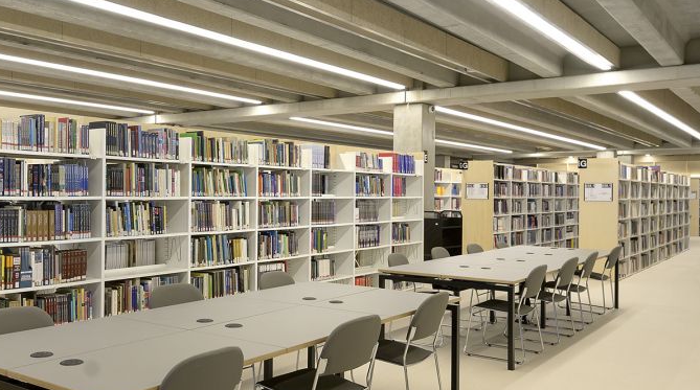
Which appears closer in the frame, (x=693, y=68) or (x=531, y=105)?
(x=693, y=68)

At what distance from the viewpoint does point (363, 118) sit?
1567cm

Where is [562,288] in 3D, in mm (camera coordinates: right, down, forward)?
(2144, 969, 7240)

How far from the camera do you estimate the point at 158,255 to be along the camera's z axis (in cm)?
637

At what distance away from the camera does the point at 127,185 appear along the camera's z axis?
583 cm

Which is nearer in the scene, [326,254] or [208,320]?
[208,320]

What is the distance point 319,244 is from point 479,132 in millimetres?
10936

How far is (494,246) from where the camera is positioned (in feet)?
40.1

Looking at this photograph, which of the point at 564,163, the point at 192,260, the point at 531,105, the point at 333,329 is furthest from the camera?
the point at 564,163

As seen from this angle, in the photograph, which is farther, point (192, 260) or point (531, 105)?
point (531, 105)

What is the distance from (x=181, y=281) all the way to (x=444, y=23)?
3720 mm

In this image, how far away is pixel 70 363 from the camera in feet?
9.28

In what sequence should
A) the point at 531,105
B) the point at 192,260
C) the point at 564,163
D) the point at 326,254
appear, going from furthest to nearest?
the point at 564,163, the point at 531,105, the point at 326,254, the point at 192,260

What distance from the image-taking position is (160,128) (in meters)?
6.16

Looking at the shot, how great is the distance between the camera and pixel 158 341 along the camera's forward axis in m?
3.32

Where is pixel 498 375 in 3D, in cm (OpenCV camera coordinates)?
(122, 152, 578)

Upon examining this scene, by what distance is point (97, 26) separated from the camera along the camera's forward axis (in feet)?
22.3

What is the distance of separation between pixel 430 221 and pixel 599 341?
345 centimetres

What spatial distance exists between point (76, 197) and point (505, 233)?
8929mm

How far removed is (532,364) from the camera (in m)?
6.20

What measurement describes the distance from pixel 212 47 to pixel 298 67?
1.64 m

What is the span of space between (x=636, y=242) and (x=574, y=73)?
19.4ft

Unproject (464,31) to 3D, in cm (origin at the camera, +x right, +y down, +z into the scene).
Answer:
(119, -174, 769)
